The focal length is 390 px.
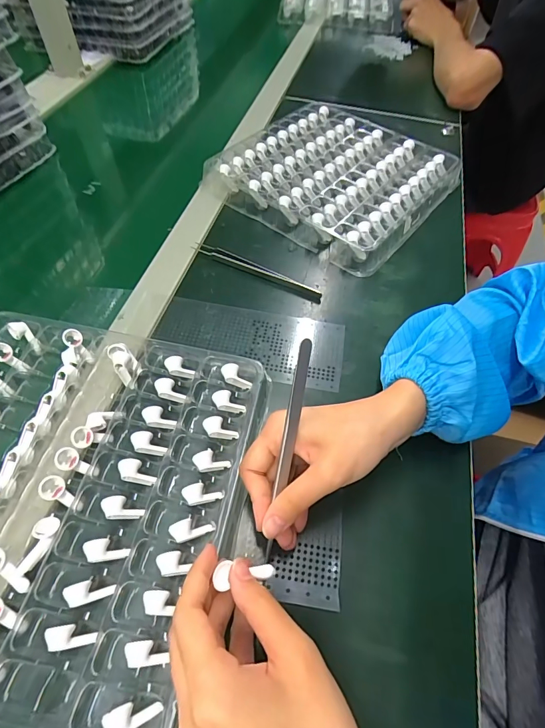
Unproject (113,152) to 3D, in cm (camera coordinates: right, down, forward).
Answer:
(-34.0, -45.3, 83.2)

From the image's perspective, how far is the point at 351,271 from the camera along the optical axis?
1.416 ft

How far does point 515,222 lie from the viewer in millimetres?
1052

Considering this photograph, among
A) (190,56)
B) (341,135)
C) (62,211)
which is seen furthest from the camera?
(190,56)

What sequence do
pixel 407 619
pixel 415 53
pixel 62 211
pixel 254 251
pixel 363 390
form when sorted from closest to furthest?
pixel 407 619 < pixel 363 390 < pixel 254 251 < pixel 62 211 < pixel 415 53

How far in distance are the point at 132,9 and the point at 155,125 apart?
0.192m

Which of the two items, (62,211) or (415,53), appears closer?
(62,211)

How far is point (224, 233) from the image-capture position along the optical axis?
1.511 ft

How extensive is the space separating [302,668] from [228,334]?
0.879 ft

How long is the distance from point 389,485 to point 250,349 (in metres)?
0.169

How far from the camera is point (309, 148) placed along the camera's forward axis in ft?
1.702

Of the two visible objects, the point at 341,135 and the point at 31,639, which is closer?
the point at 31,639

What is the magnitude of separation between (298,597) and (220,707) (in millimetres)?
106

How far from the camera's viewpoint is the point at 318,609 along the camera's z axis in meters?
0.252

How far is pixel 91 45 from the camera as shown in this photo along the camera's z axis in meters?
0.730

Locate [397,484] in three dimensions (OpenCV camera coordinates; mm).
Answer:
(95, 92, 297)

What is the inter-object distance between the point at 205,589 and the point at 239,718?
0.189ft

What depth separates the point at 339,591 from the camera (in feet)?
0.847

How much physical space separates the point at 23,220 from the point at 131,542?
0.501 meters

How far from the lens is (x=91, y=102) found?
785mm

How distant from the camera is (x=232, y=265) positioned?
42.6cm

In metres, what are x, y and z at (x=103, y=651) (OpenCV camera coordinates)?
(-0.098, 0.166, 0.224)

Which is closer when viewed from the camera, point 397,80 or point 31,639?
point 31,639
